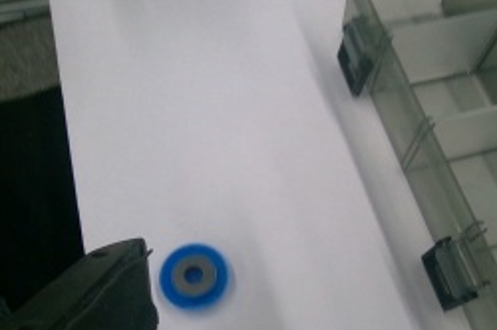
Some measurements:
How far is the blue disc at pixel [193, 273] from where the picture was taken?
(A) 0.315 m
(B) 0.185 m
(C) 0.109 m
B
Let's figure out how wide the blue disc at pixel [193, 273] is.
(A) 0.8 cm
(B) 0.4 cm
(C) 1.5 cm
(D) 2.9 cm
D
